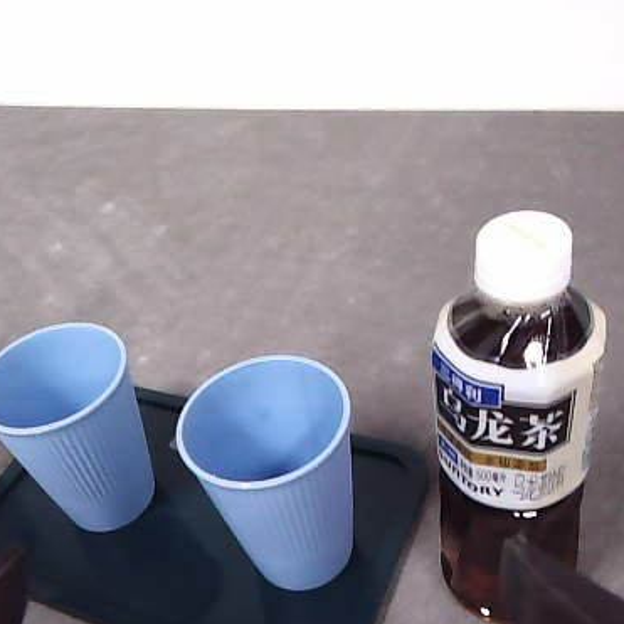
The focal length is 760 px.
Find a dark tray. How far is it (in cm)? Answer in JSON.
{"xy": [167, 581], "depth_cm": 42.3}
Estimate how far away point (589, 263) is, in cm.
54.5
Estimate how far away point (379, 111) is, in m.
0.756
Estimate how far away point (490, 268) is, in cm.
25.4
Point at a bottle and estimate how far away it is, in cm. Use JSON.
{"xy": [517, 343], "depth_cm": 26.0}
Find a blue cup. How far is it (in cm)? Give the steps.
Pixel: (54, 394)
Endpoints: (16, 341), (152, 492)
Apparent size = √((152 − 16)² + (492 − 341)²) = 203 px
Physical size ≈ 11.9 cm
Depth = focal length × physical size ÷ apparent size = 760 × 11.9 ÷ 203 = 44.6 cm
